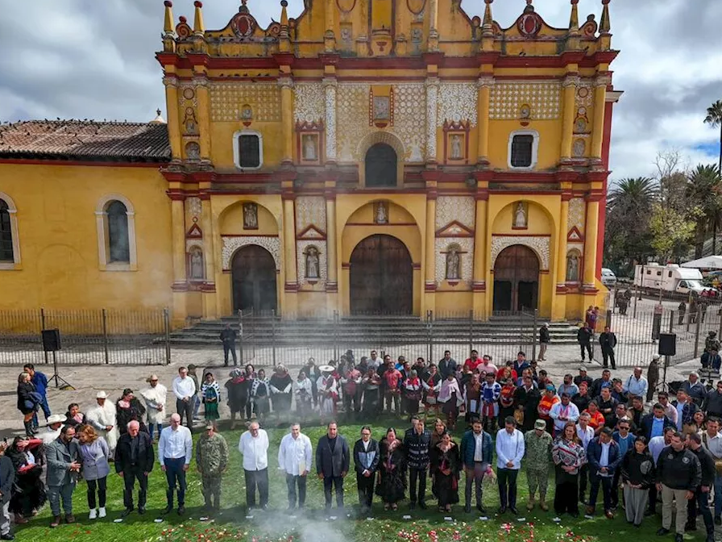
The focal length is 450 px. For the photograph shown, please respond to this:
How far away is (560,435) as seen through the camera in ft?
25.9

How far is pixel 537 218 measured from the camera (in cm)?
2139

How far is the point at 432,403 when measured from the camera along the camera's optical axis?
11616 millimetres

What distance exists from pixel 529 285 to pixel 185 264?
16.7m

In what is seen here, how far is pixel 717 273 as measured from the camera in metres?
43.9

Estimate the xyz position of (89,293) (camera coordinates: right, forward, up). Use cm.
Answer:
(-1324, 2251, -111)

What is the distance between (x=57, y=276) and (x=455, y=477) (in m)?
22.2

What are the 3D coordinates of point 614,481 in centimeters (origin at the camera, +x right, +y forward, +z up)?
(444, 777, -368)

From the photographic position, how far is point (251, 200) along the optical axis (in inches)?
854

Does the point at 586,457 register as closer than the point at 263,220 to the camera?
Yes

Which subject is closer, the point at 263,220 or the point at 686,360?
the point at 686,360

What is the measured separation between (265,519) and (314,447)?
2590mm

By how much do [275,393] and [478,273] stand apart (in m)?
12.9

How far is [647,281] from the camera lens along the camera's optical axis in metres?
38.6

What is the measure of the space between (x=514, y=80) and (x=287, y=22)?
35.6ft

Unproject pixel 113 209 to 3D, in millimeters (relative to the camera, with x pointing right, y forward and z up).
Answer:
(-12199, 22619, 3059)

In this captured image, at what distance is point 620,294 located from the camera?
1070 inches

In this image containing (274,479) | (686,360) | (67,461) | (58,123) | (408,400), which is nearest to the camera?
(67,461)

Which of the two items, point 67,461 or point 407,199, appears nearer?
point 67,461

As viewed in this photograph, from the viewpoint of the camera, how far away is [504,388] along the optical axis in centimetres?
1035

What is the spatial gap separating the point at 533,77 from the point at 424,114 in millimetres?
5270

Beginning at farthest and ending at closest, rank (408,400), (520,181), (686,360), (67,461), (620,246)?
1. (620,246)
2. (520,181)
3. (686,360)
4. (408,400)
5. (67,461)

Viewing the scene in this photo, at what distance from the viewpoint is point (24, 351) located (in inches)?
772
